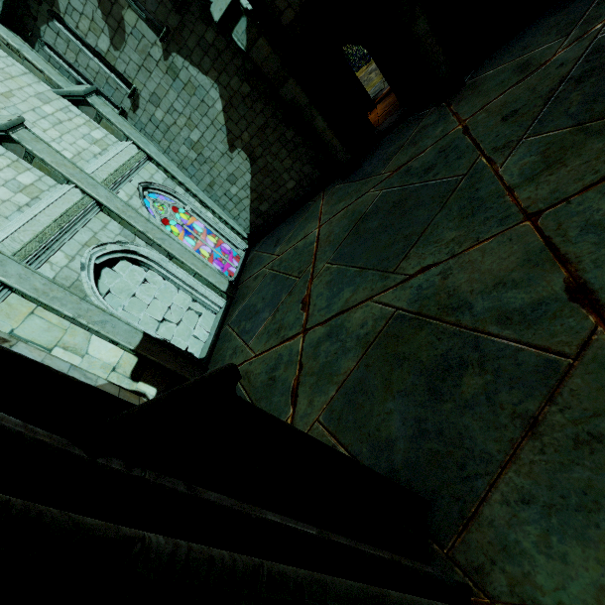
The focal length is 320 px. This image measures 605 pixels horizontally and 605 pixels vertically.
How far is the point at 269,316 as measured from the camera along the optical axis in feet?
27.2

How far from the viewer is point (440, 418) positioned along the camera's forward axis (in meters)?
3.60

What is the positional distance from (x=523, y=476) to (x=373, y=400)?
6.24 feet

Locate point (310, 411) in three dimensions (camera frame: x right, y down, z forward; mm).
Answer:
(140, 1776, 5157)

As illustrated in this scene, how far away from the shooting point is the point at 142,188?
416 inches

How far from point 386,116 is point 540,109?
6295mm

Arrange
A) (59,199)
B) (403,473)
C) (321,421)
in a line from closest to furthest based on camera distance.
(403,473) < (321,421) < (59,199)

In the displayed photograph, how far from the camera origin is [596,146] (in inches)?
168

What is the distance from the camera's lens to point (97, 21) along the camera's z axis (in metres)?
9.14

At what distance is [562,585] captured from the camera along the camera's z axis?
227 cm

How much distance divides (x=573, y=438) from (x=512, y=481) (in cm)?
64

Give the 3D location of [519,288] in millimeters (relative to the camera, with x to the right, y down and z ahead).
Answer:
(2657, -173, 3865)

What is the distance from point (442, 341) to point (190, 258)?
852 cm

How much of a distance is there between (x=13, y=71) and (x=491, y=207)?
13.2 m

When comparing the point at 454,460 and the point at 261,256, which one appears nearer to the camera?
the point at 454,460

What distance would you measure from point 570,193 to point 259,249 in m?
9.81

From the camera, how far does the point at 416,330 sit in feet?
15.1

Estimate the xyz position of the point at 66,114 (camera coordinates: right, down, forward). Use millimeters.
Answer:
(-7254, -5783, 9913)

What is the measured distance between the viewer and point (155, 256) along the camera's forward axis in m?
9.83

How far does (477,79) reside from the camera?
25.8 ft

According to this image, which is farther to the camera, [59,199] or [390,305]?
[59,199]

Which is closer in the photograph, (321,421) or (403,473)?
(403,473)

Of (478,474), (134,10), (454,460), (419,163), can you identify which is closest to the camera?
(478,474)
